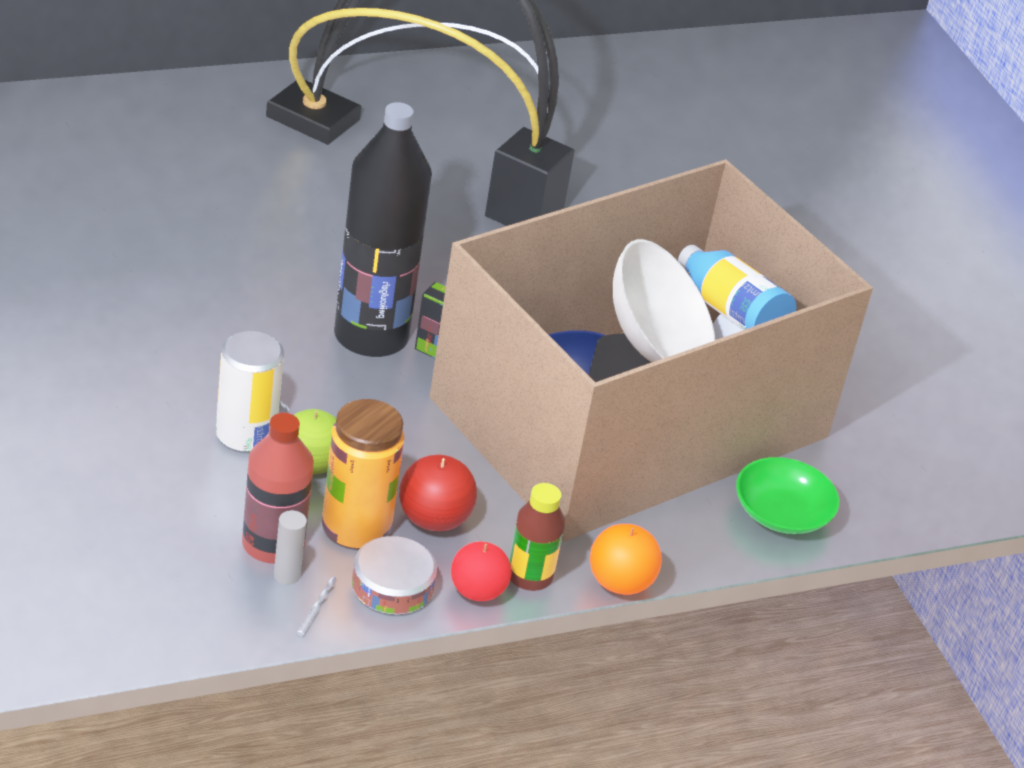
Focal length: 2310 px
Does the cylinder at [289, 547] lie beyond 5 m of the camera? no
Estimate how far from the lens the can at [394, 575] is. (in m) 2.34 m or so.
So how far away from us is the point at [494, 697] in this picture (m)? Roughly 3.43 m.
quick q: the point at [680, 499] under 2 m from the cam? no
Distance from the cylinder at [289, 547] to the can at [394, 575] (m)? Looks like 0.11 m.
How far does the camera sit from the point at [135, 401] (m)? That's 2.54 m.
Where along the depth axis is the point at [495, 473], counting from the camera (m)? I'd say 2.53 m.
